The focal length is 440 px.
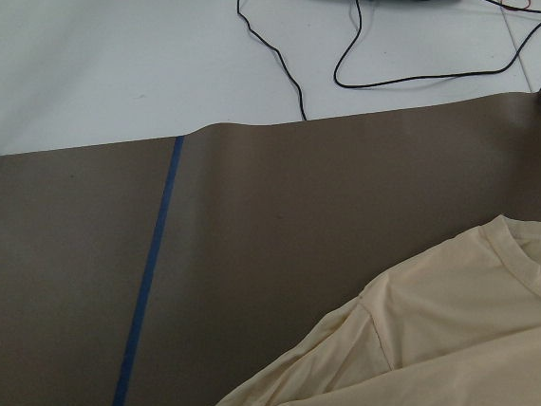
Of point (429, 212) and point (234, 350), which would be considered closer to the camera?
point (234, 350)

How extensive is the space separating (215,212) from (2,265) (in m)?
0.23

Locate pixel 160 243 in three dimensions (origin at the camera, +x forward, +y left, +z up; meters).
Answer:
(0.417, 0.103, -0.038)

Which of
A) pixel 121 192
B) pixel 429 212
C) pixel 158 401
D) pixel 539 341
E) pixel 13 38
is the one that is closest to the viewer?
pixel 539 341

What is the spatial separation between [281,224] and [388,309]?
0.396 feet

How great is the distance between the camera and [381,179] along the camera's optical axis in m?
0.40

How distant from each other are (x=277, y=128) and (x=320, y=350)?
0.775ft

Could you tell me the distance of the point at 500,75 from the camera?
0.57 meters

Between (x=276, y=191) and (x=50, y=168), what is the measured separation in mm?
278

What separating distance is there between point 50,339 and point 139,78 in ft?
1.60

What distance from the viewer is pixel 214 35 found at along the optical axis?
769 millimetres

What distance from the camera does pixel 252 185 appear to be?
429 mm

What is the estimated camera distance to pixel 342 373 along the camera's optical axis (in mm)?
313

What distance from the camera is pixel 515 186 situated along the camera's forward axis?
1.188 feet

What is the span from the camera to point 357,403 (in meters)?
0.30

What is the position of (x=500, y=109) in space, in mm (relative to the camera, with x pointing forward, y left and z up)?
(407, -216, 88)

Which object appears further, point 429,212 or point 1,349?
point 1,349

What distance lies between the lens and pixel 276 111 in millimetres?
629

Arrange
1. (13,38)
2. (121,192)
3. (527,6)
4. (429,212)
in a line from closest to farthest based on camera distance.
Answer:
1. (429,212)
2. (121,192)
3. (527,6)
4. (13,38)

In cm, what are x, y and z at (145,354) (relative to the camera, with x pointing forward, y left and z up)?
(35.9, 10.2, -12.4)

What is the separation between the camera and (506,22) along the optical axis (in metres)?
0.62

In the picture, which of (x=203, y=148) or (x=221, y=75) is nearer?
(x=203, y=148)

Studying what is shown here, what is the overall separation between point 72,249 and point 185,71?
1.301 ft
